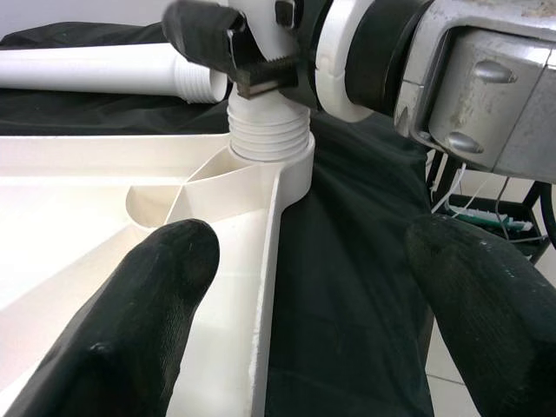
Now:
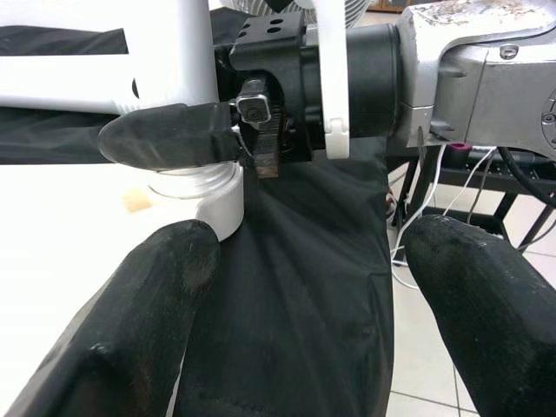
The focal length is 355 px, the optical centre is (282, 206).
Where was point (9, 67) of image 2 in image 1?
[81, 57]
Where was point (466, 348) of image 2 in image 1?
on the gripper
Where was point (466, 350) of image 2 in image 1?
on the gripper
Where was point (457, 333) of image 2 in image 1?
on the gripper
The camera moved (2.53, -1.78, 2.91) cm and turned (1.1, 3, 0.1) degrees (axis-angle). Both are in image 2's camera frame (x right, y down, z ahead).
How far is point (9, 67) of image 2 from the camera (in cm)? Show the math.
Same point in image 1: (81, 57)
Lens distortion: small
Without the rotation = (81, 57) rotated by (-1.1, -3, -0.1) degrees = (57, 61)
Disparity in x = 57 - 9 = 48 px
Pixels from centre = 57 - 282 = -225 px
Depth = (focal length * move right - pixels from centre * move ahead) / disparity = (355 * 2.53 - (-225) * 2.91) / 48 = (898.15 - (-654.75)) / 48 = 1552.9 / 48 = 32.4 cm
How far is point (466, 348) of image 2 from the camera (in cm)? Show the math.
Same point in image 1: it moves with the camera, so can't triangulate
Depth by eye ≈ 7.2 cm
